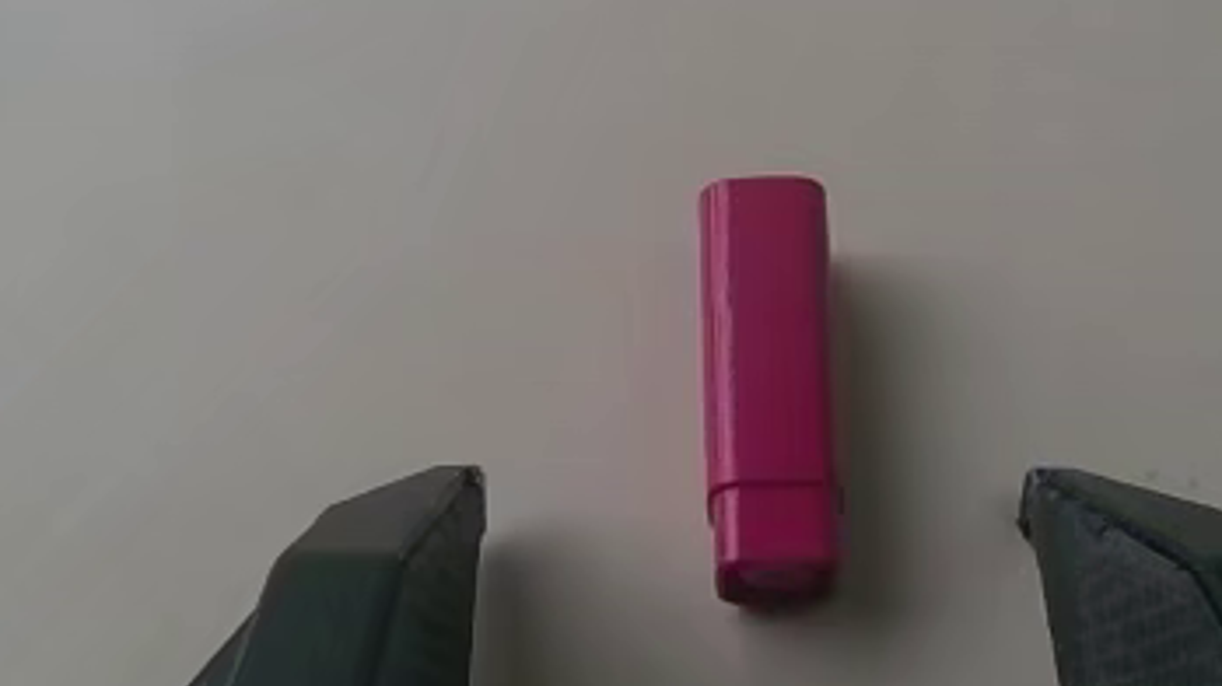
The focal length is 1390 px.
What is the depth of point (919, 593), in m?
0.104
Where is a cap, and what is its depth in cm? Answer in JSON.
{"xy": [768, 386], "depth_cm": 9.8}
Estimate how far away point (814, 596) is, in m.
0.102
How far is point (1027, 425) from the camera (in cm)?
10.9
